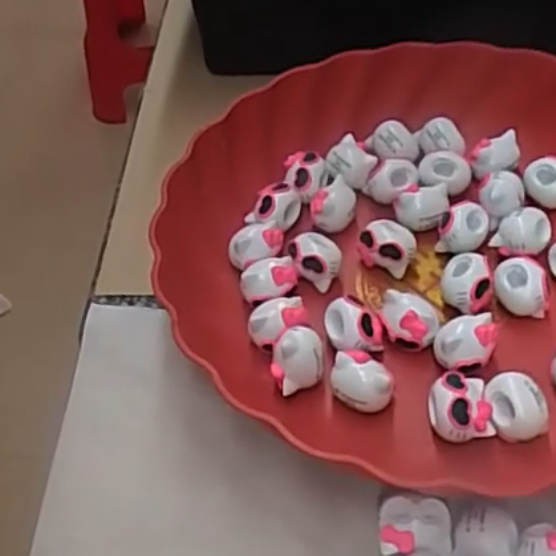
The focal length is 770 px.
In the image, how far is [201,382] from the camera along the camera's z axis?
1.118ft

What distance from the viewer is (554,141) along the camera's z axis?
15.49 inches

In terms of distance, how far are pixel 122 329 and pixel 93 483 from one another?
0.075 metres

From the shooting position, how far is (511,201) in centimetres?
36.5

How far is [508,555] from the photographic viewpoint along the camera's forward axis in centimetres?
27.2

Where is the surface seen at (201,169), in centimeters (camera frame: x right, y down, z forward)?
(-3.8, -5.4, 37.8)

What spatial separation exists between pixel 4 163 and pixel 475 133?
1827 mm

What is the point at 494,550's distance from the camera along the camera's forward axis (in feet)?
0.886

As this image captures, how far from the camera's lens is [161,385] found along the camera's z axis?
0.341 metres

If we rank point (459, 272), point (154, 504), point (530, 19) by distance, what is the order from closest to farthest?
1. point (154, 504)
2. point (459, 272)
3. point (530, 19)

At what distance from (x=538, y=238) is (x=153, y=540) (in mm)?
213

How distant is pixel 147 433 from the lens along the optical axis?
1.080 feet

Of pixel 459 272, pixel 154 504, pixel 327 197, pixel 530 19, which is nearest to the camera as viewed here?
pixel 154 504

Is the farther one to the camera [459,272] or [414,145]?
[414,145]

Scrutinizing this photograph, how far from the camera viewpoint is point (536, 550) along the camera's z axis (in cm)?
26.4

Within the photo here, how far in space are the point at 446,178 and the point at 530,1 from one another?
116 mm

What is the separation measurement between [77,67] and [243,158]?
5.307ft

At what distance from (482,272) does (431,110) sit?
11.1 cm

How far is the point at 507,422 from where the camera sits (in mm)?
300

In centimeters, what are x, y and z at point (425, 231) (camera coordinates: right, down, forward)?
(7.1, -2.3, 37.8)

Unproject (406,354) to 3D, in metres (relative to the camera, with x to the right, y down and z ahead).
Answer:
(0.056, 0.033, 0.337)
